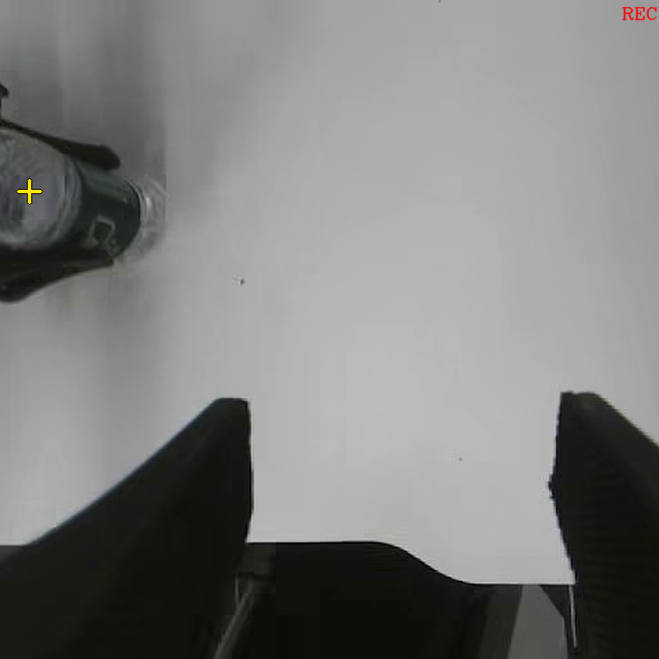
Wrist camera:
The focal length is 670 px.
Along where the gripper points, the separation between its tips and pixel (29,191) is 0.22 m.
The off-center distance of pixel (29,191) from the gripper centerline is 0.17 m left.
